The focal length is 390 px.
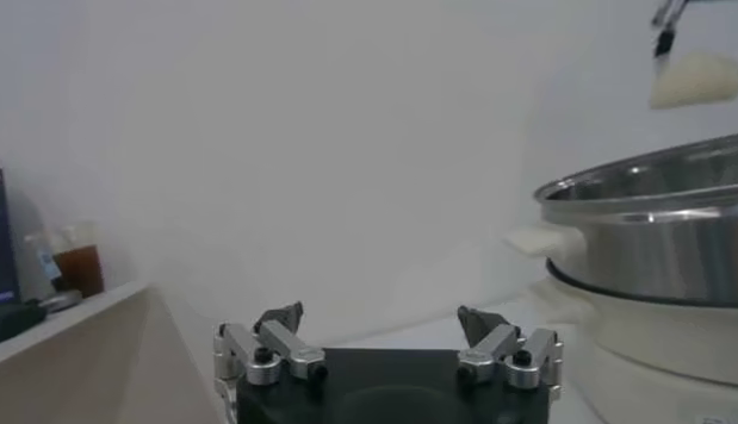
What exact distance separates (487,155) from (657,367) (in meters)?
0.439

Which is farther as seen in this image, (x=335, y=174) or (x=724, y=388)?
(x=335, y=174)

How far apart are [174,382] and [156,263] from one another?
230 millimetres

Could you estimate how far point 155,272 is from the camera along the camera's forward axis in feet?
2.284

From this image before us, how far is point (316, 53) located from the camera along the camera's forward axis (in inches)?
25.62

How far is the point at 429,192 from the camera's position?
67.9 centimetres

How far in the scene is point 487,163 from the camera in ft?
2.207

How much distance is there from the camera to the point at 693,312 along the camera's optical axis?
0.253 metres

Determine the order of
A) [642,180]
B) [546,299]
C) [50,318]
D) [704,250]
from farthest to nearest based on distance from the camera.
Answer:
1. [50,318]
2. [642,180]
3. [546,299]
4. [704,250]

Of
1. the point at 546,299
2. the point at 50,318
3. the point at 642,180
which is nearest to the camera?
the point at 546,299

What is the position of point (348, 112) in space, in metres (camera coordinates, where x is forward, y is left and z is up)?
(0.662, 0.034, 0.167)

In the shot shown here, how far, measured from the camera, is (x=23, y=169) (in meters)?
0.674

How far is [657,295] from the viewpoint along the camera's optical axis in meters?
0.269

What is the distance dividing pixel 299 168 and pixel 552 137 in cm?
43.3

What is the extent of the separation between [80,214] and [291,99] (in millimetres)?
426

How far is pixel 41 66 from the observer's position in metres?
0.650

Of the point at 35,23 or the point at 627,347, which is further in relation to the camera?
the point at 35,23

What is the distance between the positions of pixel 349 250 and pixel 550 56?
46.9 centimetres

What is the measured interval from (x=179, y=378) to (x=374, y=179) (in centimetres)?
51.9

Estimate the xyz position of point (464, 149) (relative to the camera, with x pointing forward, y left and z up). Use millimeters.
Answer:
(670, -163, 106)

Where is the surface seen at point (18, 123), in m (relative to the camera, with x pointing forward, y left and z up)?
(0.663, 0.600, 0.152)

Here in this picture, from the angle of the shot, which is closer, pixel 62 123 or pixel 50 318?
pixel 50 318

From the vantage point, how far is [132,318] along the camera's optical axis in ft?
2.315
